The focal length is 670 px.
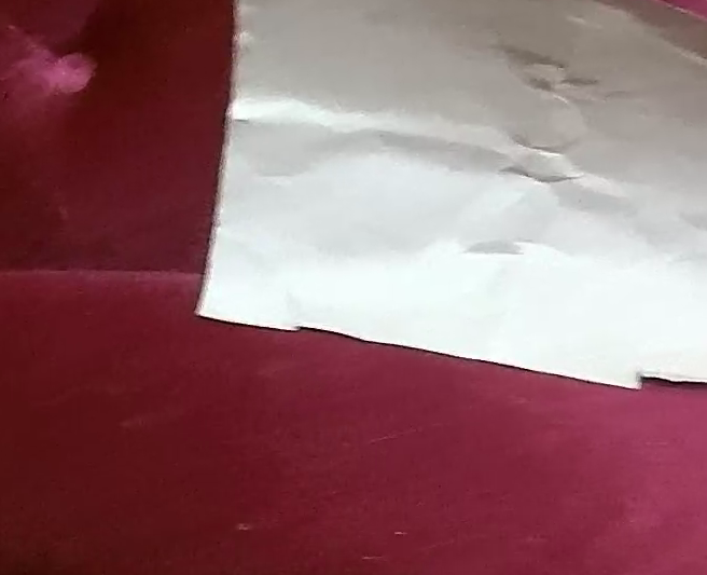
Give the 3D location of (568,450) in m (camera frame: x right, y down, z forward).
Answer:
(0.105, 0.073, 0.303)

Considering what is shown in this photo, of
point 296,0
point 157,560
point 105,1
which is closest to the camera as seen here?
point 157,560

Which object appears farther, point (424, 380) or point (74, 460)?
point (424, 380)

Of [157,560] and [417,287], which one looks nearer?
[157,560]

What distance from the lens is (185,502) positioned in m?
0.27

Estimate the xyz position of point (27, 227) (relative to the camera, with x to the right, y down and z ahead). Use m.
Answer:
(-0.217, -0.053, 0.417)

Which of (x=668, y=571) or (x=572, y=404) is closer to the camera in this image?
(x=668, y=571)

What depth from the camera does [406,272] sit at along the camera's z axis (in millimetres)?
373

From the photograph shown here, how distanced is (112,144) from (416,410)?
24.6cm

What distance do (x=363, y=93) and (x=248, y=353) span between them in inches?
6.10

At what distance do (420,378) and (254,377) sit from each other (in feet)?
0.28

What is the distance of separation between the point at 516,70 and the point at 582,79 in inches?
1.37

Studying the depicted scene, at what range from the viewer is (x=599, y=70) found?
1.063 feet

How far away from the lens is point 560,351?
1.162 feet

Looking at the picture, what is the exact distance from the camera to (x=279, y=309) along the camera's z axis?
0.37 metres

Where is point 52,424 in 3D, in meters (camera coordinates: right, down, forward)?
(-0.151, 0.063, 0.305)

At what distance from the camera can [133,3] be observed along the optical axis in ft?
1.17

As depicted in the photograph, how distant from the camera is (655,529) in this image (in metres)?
0.27

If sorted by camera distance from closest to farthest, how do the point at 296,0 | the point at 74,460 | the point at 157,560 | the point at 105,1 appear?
the point at 157,560
the point at 74,460
the point at 296,0
the point at 105,1

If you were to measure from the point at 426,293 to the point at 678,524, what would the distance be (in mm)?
179

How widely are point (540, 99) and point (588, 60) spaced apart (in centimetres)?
3.6

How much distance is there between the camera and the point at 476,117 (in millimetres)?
355

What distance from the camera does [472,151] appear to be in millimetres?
364
